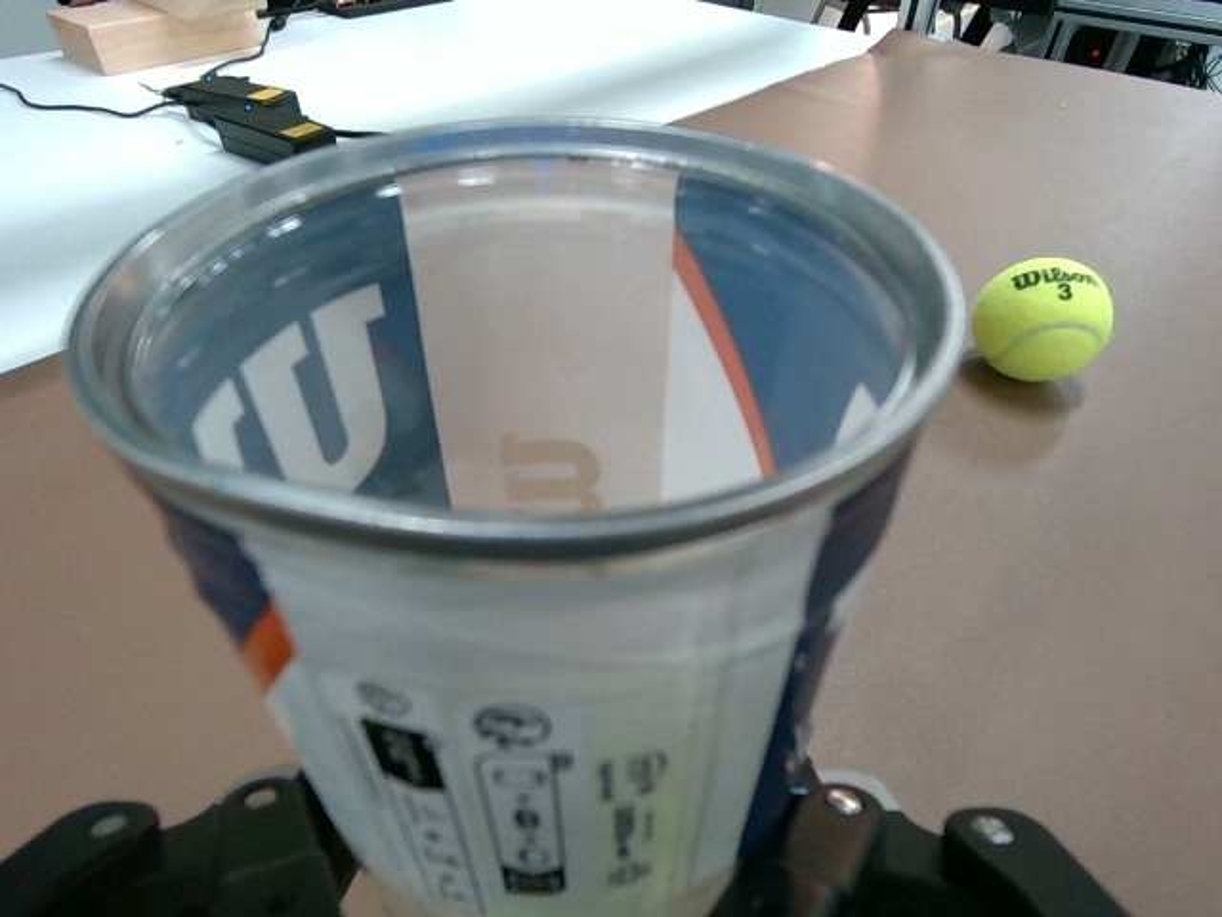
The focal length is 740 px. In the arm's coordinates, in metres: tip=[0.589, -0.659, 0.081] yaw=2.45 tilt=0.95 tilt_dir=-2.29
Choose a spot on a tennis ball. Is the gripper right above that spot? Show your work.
Tennis ball: at (1041, 319)
Spot straight below the gripper: (574, 886)
Error right in the picture ≈ 0.238 m
Error up in the picture ≈ 0.258 m
Picture right, in the arm's axes = (cos(yaw), sin(yaw)) = (cos(2.45), sin(2.45)) = (-0.770, 0.638)
Picture up, in the arm's axes = (-sin(yaw), cos(yaw)) = (-0.638, -0.770)
Move = error right × picture right + error up × picture up = 0.238 × (-0.770, 0.638) + 0.258 × (-0.638, -0.770) = (-0.348, -0.047) m
Goal = tip + move = (0.589, -0.659) + (-0.348, -0.047) = (0.241, -0.706) m
Distance to move = √((-0.348)² + (-0.047)²) = 0.351 m
Lined up (within 0.02 m)? 0.351 ≥ 0.02, so no
